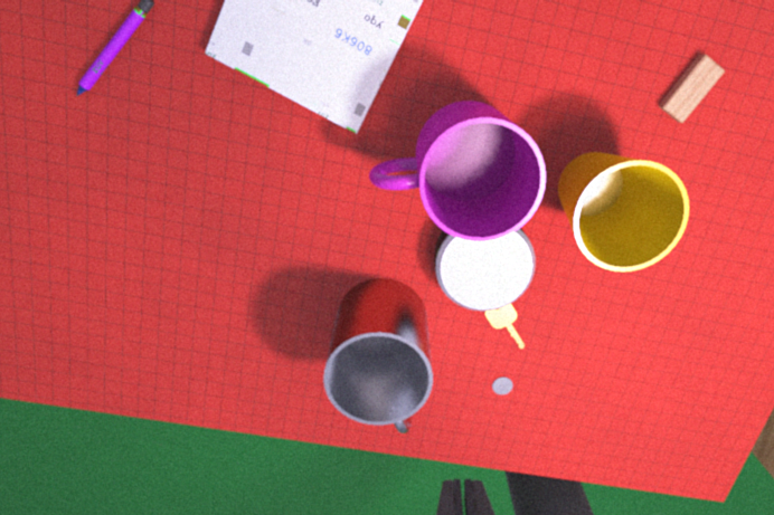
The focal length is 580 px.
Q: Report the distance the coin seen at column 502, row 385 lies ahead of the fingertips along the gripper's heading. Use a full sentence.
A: In the gripper's forward direction, the gap from the tips to the coin seen at column 502, row 385 measures 0.372 m.
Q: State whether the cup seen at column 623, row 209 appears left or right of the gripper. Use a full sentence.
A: From the hand's current position, the cup seen at column 623, row 209 is to the right.
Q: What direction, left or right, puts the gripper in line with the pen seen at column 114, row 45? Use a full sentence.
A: To line up with the pen seen at column 114, row 45, the gripper must shift left.
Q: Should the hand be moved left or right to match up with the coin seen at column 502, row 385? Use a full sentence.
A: The lateral correction needed for the coin seen at column 502, row 385 is to the right.
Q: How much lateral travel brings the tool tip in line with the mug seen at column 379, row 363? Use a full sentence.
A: For the fingers to line up with the mug seen at column 379, row 363, the hand should shift 0.051 m to the left.
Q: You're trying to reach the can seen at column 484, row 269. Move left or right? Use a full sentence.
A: Relative to the gripper, the can seen at column 484, row 269 is on the right.
